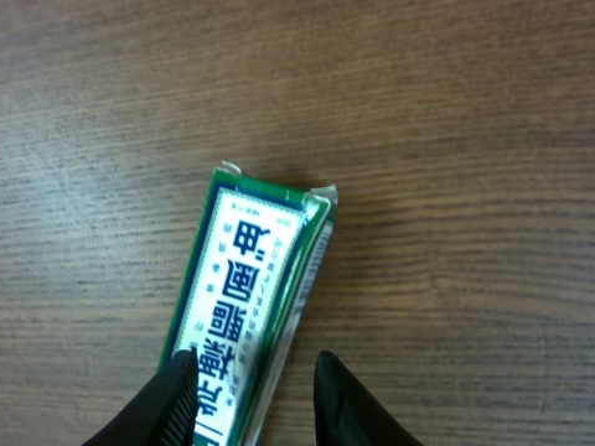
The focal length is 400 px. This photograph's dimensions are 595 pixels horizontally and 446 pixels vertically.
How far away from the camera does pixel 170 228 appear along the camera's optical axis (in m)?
0.133

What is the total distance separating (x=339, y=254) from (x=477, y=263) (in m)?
0.039

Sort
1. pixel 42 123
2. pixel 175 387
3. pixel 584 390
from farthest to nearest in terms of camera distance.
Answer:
pixel 42 123 → pixel 584 390 → pixel 175 387

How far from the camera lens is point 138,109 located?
5.36 inches

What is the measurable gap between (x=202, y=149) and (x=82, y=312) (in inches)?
2.87

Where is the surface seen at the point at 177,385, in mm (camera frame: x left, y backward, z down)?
(23, -75, 31)

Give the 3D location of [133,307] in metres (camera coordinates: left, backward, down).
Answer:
(0.057, -0.134, 0.029)

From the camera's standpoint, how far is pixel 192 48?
0.440 feet

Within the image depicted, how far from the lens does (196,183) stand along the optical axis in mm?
132

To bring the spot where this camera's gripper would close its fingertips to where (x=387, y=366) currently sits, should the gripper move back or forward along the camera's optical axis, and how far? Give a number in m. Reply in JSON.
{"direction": "forward", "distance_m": 0.029}

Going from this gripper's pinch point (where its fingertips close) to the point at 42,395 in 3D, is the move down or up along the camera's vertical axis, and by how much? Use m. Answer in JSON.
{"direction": "down", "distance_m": 0.029}

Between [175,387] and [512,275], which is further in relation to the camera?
[512,275]

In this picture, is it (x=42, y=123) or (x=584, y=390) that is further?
(x=42, y=123)

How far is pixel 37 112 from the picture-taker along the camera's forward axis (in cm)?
14.1

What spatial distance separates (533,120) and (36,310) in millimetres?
175

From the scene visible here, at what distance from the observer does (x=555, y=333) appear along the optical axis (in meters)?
0.118

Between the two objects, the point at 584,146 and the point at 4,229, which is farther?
the point at 4,229

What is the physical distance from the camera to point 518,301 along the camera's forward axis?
11.9 cm

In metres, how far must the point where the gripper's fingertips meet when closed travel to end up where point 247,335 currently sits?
0.009

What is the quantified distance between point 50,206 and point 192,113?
64mm

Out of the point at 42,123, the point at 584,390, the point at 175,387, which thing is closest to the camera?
the point at 175,387

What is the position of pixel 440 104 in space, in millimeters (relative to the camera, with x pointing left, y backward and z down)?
(-42, -124, -35)

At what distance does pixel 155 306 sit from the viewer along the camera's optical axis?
133mm

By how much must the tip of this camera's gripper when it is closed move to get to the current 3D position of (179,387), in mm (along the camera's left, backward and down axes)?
(12, 20, -3)

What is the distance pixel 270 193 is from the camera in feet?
0.325

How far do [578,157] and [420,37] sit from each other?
56 mm

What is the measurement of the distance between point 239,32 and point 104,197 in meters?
0.074
